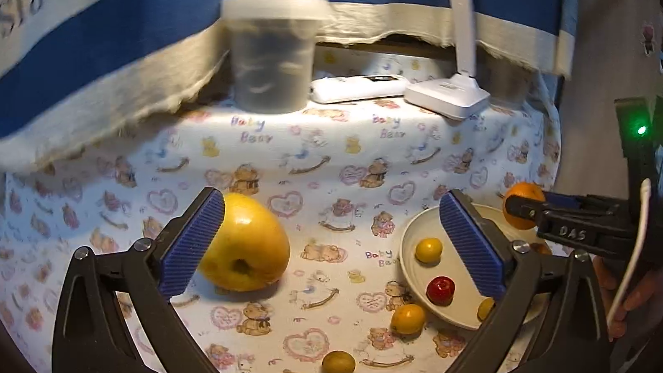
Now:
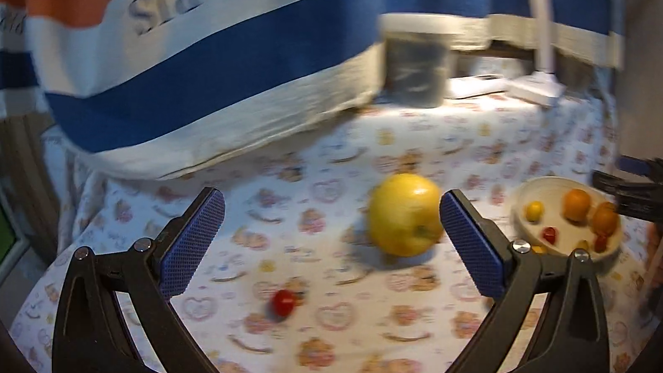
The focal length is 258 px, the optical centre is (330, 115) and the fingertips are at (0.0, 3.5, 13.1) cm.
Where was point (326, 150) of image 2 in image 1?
[150, 158]
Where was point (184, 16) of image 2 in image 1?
[33, 17]
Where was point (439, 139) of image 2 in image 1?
[282, 154]
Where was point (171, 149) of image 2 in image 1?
[24, 146]
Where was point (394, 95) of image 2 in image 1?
[236, 97]
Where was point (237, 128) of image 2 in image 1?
[61, 129]
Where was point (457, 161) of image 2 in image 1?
[315, 182]
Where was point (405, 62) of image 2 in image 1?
[244, 56]
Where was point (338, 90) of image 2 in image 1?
[141, 91]
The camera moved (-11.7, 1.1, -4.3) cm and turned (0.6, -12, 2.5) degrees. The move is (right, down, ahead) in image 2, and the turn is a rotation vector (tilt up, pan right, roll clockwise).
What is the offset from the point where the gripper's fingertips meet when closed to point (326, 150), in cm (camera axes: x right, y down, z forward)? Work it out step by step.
Match in image 1: (150, 158)
Lens distortion: too large to triangulate
Depth ~ 26.7 cm
Right of the camera = (x - centre x) * depth / focal length = (326 - 330) * 26.7 / 258 = -0.4 cm
Down from the camera = (y - centre y) * depth / focal length = (150 - 115) * 26.7 / 258 = 3.6 cm
Offset = (right, down, depth) - fingertips = (-0.4, 3.6, 26.7) - (0.0, 3.5, 13.1) = (-0.4, 0.1, 13.6) cm
Would the fingertips close on that exact spot? no
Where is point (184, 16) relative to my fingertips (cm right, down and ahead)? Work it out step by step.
Match in image 1: (33, 17)
Lens distortion: too large to triangulate
Depth ~ 18.7 cm
Right of the camera ~ -12.7 cm
Down from the camera ~ -8.6 cm
Offset = (right, down, depth) - fingertips = (-12.7, -8.6, 18.7) - (0.0, 3.5, 13.1) = (-12.7, -12.1, 5.6) cm
Would the fingertips close on that exact spot? no
